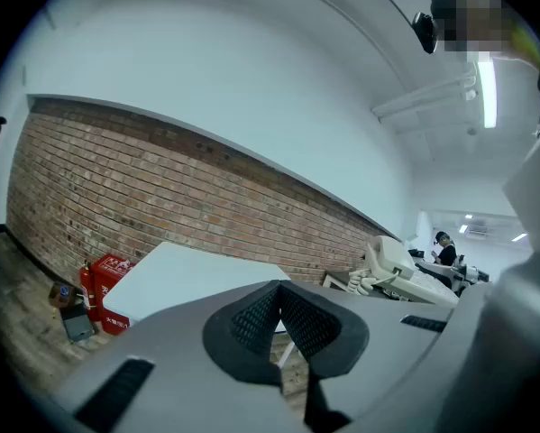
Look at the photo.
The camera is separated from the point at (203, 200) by 77.6 cm.
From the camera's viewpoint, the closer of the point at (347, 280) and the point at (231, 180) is the point at (231, 180).
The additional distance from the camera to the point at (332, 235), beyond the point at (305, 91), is 42.4 cm.
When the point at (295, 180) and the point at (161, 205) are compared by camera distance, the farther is the point at (295, 180).
